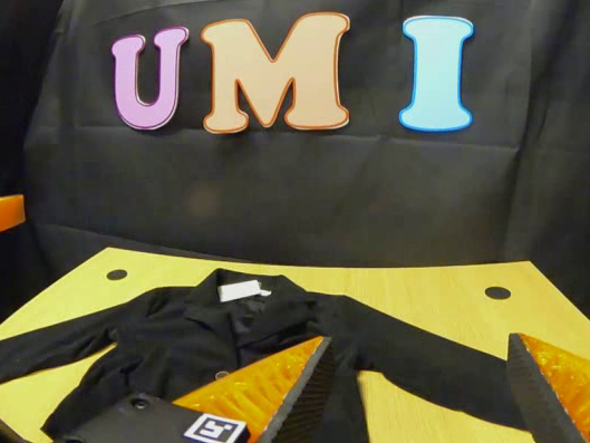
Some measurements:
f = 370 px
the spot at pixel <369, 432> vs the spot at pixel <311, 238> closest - the spot at pixel <369, 432>
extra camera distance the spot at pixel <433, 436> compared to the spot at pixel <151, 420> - 23.5 centimeters
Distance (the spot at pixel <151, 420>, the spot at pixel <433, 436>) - 36.0 centimeters
